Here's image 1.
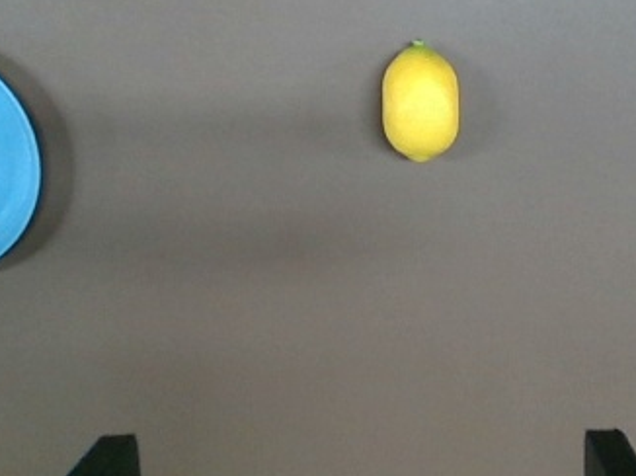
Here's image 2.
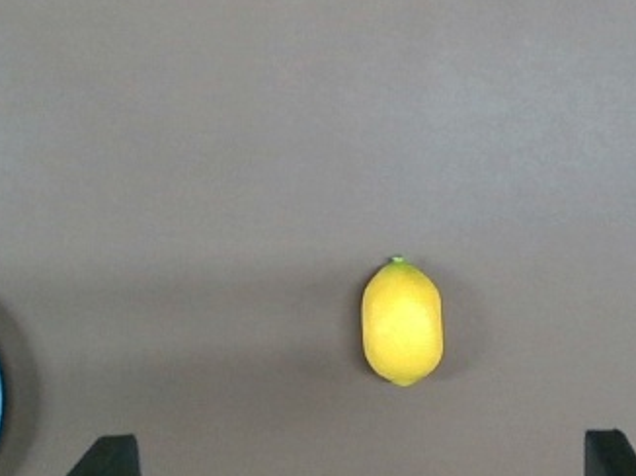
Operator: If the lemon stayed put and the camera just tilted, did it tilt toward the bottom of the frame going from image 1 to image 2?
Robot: no
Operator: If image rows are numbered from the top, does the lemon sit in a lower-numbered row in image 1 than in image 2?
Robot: yes
